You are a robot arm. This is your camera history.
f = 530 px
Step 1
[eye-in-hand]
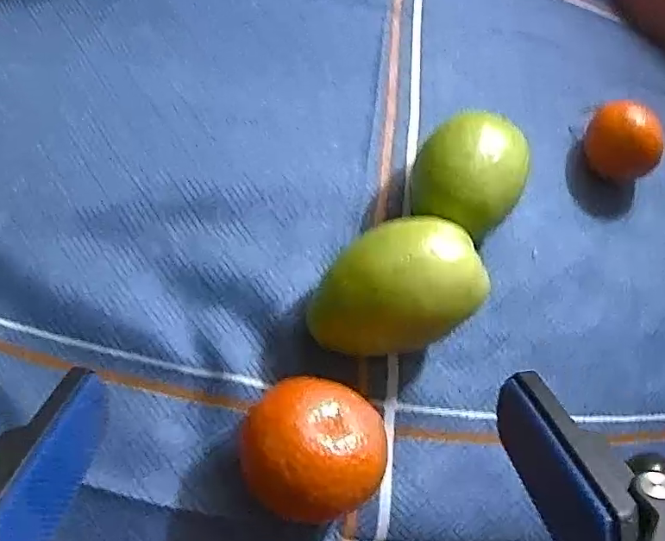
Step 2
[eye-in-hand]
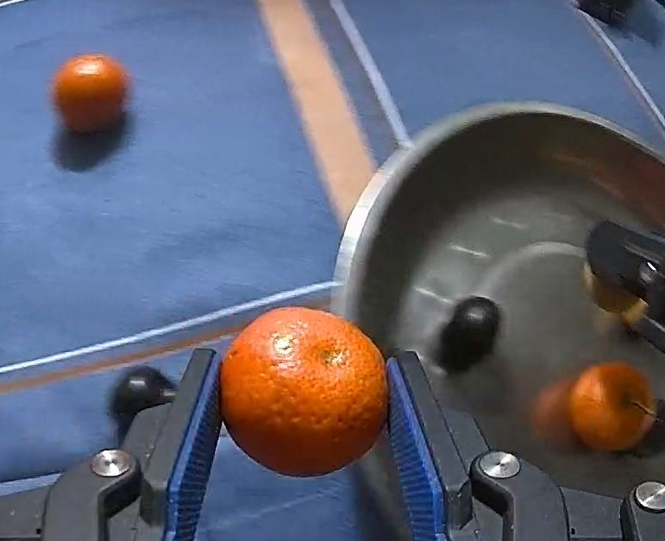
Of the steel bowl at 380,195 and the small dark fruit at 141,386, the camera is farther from the steel bowl.
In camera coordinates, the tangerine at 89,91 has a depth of 199 mm.
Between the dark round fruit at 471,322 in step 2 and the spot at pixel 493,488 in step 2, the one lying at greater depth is the dark round fruit at 471,322 in step 2.
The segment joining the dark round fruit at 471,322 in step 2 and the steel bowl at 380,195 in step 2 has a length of 58 mm.
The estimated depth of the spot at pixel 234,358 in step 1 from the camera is 155 mm.
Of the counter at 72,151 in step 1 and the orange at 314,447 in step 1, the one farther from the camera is the counter.
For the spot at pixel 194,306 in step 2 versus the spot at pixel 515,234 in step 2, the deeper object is the spot at pixel 515,234 in step 2.
